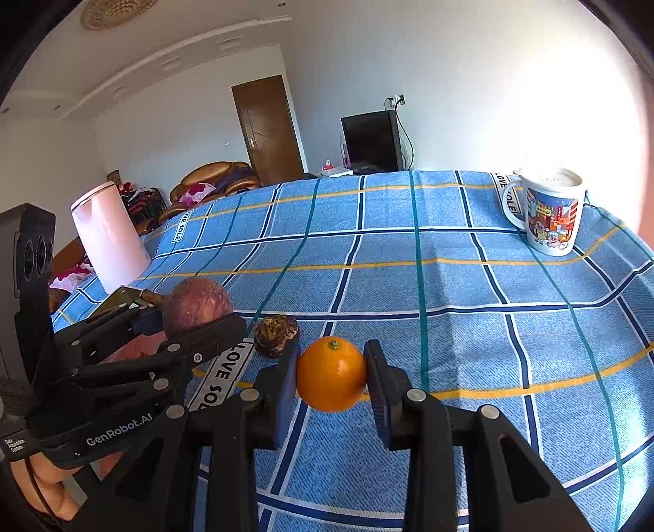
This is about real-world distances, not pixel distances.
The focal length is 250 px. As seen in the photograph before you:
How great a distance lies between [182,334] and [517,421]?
200 mm

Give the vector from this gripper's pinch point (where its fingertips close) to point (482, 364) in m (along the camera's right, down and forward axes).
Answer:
(0.103, 0.020, 0.012)

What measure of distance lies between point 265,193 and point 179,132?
412.3cm

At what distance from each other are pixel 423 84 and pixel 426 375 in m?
1.559

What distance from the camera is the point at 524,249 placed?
24.2 centimetres

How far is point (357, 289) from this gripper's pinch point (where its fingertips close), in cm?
12.0

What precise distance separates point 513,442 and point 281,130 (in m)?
4.594

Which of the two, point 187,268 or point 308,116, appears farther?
point 308,116

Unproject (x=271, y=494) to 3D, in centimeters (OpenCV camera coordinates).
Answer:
(-3.4, 12.2, 10.3)

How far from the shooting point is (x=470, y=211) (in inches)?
11.90

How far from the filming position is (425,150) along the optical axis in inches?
52.21

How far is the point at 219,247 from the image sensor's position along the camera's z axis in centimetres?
39.7

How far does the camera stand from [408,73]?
3.550 ft

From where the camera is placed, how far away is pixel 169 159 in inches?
123.23

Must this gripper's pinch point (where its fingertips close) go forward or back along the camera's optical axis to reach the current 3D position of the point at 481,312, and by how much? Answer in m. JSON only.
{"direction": "forward", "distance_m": 0.050}

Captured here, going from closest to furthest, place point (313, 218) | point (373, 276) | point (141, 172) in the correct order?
point (373, 276), point (313, 218), point (141, 172)

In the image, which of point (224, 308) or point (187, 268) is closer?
point (224, 308)

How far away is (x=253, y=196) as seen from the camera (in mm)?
432

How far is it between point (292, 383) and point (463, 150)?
1388mm

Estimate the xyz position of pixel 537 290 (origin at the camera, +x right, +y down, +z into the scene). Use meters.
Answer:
(0.202, 0.008, 0.183)

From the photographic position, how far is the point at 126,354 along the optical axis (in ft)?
0.576

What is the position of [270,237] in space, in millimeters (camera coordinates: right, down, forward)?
(-91, -67, 374)

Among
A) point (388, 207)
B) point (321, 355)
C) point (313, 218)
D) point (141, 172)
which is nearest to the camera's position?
point (321, 355)

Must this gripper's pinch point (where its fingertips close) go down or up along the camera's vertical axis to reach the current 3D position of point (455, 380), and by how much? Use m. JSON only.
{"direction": "down", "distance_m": 0.027}

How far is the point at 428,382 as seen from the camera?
0.476 feet

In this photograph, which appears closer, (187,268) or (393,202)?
(393,202)

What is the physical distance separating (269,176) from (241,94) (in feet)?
5.290
